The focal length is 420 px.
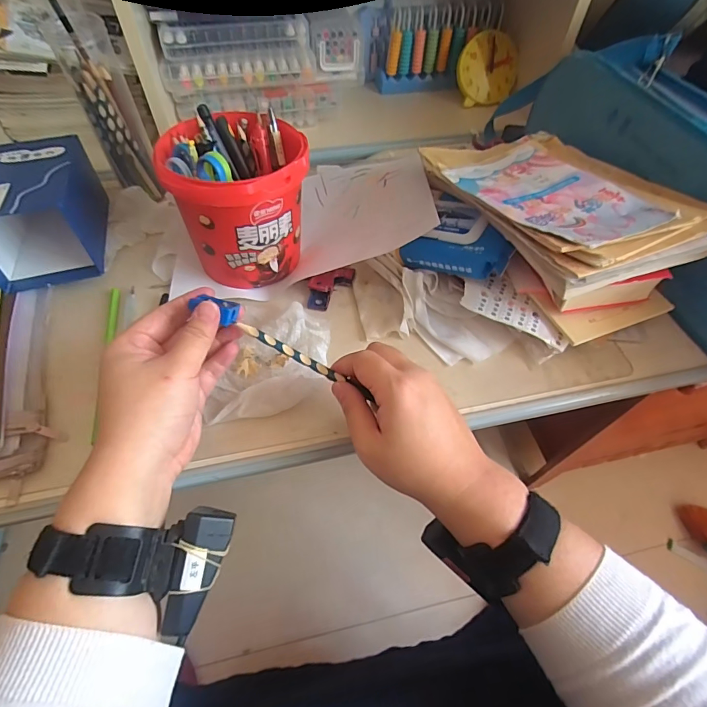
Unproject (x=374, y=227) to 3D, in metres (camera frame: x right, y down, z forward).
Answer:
(0.023, -0.133, 0.443)

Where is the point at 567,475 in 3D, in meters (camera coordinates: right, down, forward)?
(0.511, 0.290, 0.996)

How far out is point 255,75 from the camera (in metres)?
0.55

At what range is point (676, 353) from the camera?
414mm

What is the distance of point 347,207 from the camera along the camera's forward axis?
0.51 metres

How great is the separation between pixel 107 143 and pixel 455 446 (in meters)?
0.48

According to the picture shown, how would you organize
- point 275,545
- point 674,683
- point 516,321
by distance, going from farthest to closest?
point 275,545, point 516,321, point 674,683

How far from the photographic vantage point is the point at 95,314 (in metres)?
0.43

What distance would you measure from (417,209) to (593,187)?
162 mm

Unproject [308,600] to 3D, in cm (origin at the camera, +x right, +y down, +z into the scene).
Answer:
(-8.5, 46.1, 78.2)

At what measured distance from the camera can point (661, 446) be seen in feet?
2.67

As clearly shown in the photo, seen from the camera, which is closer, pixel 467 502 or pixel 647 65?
pixel 467 502

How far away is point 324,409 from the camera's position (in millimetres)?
362

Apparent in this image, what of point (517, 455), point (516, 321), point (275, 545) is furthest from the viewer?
point (517, 455)

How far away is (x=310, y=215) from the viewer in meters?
0.51

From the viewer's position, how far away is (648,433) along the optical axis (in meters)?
0.76

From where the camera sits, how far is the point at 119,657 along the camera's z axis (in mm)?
219

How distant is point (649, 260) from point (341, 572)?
730mm

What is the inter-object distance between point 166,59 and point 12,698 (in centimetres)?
61.9

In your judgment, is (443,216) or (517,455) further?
(517,455)

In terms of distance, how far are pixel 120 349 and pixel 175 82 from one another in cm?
43.7

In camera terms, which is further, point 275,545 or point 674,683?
point 275,545

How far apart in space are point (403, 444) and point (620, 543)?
2.999 feet
